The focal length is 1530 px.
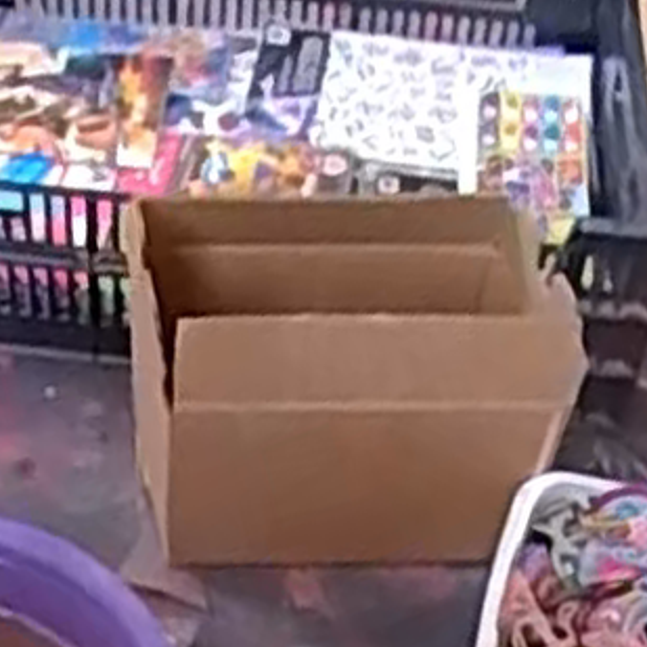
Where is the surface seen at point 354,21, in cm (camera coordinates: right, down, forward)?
(2.6, -25.4, 129.2)

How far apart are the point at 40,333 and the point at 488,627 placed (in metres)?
0.40

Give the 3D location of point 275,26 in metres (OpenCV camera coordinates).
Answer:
(-0.041, -0.250, 1.287)

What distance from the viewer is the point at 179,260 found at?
935 millimetres

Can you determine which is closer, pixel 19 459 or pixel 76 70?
pixel 19 459

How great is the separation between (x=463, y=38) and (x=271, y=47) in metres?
0.16

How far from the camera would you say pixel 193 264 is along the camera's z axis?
3.089ft

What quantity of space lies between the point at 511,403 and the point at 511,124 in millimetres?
379

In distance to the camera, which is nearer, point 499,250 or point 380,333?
point 380,333

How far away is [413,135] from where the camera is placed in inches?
47.23

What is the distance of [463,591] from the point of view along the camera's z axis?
3.206 feet

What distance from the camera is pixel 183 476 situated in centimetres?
90.5

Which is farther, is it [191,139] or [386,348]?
[191,139]

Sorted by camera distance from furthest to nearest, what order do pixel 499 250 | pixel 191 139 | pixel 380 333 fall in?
pixel 191 139
pixel 499 250
pixel 380 333

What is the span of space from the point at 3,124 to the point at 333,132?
0.848 feet

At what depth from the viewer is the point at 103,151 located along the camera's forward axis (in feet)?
3.85

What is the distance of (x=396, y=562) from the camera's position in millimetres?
980

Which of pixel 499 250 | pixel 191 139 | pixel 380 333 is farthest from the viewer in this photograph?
pixel 191 139

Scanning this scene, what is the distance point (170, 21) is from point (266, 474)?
0.56 metres

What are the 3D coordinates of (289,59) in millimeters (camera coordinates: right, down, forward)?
(-28, -220, 1274)

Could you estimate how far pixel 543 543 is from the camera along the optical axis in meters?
0.92

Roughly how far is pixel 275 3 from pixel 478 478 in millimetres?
538

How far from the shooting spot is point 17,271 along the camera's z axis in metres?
1.04
